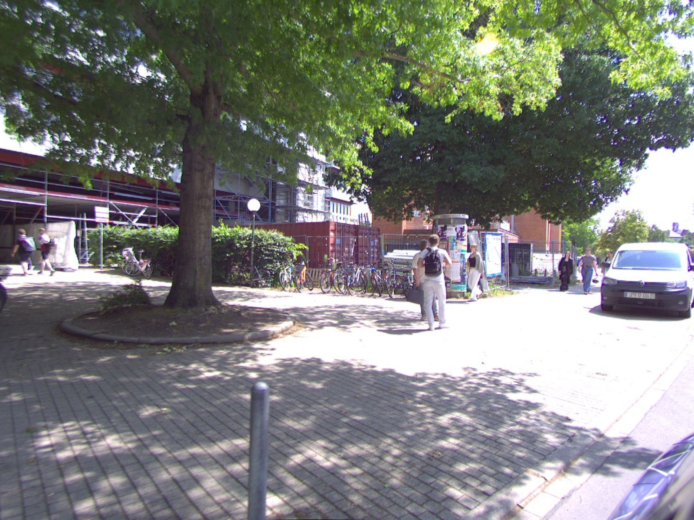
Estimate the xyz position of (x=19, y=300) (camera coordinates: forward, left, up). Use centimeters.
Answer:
(940, 753, -90)

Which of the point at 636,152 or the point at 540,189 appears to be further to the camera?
the point at 540,189

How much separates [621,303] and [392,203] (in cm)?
2525

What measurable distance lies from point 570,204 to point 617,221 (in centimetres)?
2606

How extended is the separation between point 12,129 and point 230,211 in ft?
81.6

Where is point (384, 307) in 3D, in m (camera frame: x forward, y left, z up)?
(10.94, -0.92, -1.15)

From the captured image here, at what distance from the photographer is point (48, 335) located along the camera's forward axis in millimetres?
5947

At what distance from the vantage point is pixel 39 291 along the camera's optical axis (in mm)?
11038

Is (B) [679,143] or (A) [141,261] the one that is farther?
(B) [679,143]

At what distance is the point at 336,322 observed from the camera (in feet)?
27.4

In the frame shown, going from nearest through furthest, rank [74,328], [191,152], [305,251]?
[74,328]
[191,152]
[305,251]

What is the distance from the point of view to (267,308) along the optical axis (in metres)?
8.96

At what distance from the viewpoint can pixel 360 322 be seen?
8562 mm

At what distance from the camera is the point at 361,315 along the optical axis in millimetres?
9549

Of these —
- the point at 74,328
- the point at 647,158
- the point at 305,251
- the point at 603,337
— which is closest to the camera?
the point at 74,328

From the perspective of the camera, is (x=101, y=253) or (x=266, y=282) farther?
(x=101, y=253)

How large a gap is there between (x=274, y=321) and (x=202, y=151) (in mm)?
2961

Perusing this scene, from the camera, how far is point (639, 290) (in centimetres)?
1090

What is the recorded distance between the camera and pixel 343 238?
1862 centimetres

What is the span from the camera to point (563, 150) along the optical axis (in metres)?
23.0

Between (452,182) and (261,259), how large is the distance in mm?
17710

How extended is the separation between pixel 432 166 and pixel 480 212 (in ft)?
22.8

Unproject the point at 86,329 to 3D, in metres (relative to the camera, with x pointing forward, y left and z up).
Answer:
(6.04, 3.81, -0.99)
